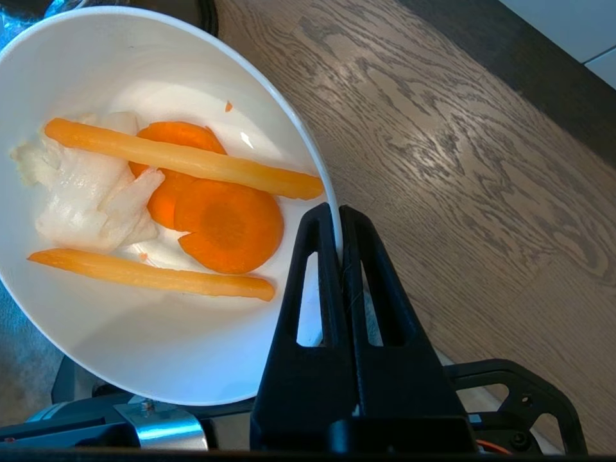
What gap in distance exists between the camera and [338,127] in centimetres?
74.0

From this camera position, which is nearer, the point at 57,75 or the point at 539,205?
the point at 57,75

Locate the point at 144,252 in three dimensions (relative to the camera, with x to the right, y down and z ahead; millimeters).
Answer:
(-65, 9, 163)

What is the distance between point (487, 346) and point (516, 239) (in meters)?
0.203

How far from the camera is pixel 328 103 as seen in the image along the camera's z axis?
73.7 centimetres

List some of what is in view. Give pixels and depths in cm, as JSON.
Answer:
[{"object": "scraps", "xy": [172, 192], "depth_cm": 14.9}, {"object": "dish", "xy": [82, 333], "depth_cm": 14.6}]

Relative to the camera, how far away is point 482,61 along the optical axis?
69.1cm

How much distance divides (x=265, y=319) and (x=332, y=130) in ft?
2.042

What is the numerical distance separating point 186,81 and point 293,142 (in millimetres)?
41

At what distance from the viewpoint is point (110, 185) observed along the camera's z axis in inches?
5.62

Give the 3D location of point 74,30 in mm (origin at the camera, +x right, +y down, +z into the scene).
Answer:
(-60, -52, 105)

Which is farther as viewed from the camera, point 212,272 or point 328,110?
point 328,110

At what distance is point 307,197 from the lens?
13.8cm

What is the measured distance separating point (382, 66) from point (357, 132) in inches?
4.68

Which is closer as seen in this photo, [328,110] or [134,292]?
[134,292]

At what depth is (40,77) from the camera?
11.7cm

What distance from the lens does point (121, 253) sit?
0.525 feet

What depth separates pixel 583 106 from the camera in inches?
26.74
